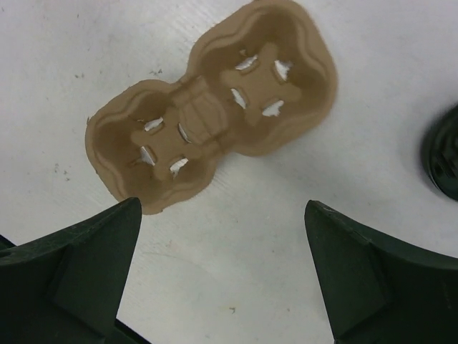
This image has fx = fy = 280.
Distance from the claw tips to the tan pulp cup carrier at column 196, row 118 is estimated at 99 mm.
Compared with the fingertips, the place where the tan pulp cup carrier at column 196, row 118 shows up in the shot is higher.
